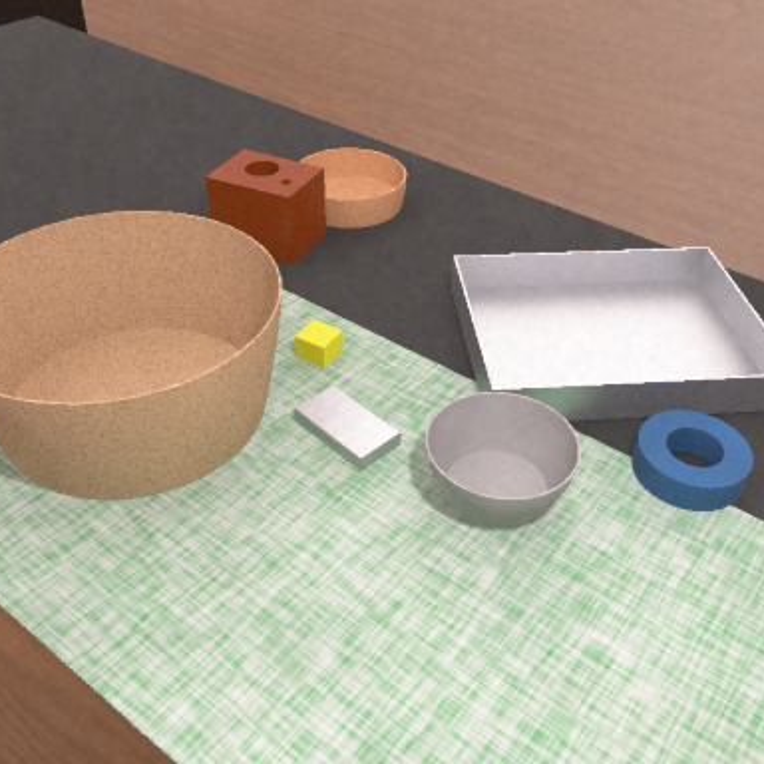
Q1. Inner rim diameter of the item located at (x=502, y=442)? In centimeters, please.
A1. about 8.0 cm

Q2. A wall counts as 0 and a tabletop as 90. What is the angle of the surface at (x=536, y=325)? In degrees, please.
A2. about 90 deg

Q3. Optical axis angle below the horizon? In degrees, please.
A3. about 40 deg

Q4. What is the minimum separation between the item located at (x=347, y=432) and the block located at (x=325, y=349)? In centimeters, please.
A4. about 2.8 cm

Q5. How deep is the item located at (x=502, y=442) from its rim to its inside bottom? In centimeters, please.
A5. about 3.4 cm

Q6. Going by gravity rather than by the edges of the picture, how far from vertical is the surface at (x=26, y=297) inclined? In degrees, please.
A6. about 11 deg

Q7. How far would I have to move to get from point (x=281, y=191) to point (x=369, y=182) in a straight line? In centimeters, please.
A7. about 15.2 cm

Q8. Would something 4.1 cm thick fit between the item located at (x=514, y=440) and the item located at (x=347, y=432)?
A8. no

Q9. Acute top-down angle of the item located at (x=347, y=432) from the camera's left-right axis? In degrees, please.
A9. about 46 deg

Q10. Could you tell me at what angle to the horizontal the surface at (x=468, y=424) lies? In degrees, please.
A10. about 70 deg

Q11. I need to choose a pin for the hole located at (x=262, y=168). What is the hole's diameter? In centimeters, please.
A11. about 2.7 cm

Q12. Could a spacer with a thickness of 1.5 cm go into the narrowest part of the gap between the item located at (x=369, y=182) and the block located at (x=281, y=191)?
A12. no

